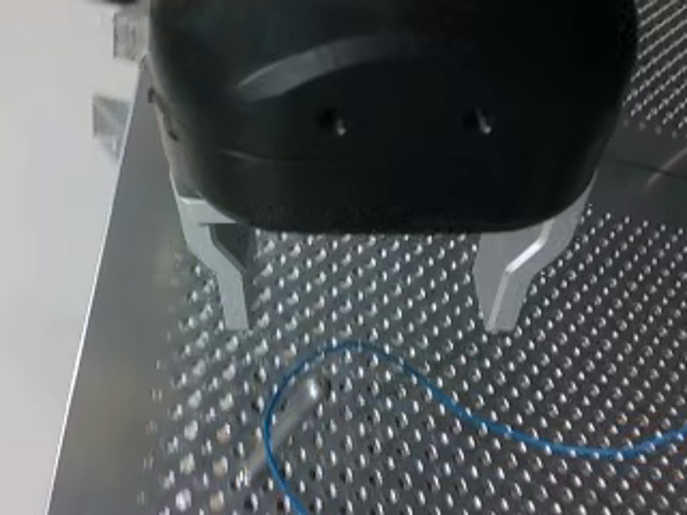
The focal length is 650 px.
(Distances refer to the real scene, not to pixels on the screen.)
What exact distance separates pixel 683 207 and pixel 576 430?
285 millimetres

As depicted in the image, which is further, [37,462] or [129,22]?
[129,22]

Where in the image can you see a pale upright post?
(290, 413)

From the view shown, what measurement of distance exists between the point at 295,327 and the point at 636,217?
0.355 metres

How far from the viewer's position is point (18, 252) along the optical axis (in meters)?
0.421

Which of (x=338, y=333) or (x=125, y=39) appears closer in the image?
(x=338, y=333)

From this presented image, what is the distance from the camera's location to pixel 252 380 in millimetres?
426

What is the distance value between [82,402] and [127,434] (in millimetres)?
34

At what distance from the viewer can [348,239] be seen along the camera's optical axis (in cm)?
50.8

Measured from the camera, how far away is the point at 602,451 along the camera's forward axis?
0.478 metres

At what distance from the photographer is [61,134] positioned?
48.9 centimetres

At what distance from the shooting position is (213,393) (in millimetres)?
414

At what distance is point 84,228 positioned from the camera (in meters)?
0.445

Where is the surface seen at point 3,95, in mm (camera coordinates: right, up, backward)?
(-255, 122, -488)

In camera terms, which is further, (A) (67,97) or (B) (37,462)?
(A) (67,97)

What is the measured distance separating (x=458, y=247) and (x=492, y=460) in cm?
17.1

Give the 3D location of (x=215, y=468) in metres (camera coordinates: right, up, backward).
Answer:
(-0.078, -0.129, -0.392)

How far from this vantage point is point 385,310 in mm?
484

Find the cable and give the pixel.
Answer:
(460, 413)
